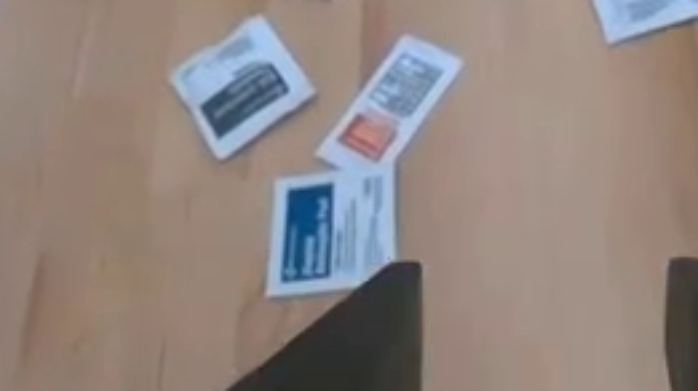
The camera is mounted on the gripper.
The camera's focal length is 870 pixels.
The width across the white packet near (335, 210) works out to 4.9 centimeters.
